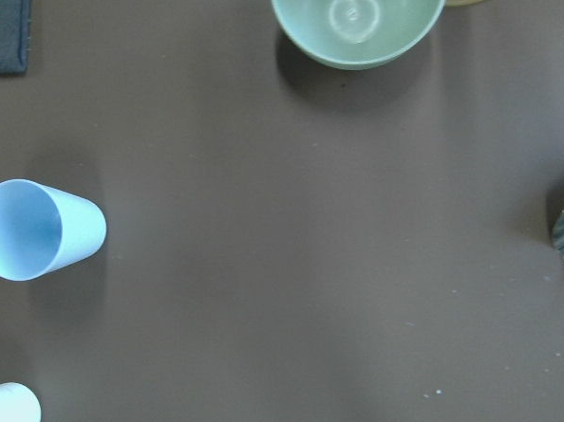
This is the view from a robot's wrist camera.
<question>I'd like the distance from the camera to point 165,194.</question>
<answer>16.0in</answer>
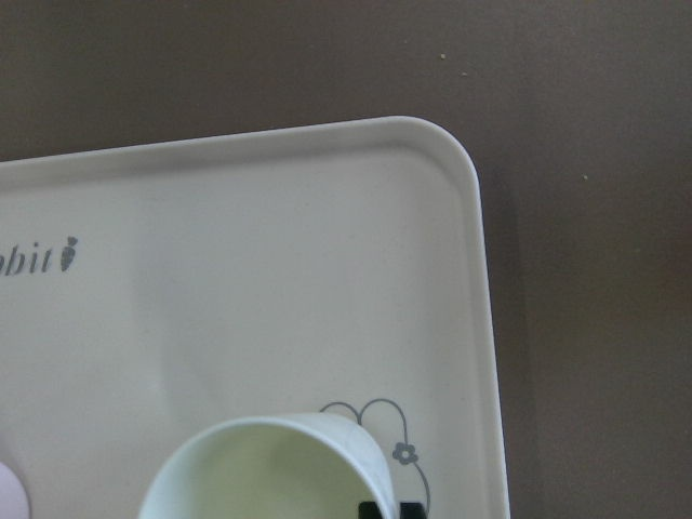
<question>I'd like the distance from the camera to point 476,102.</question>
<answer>8.9in</answer>
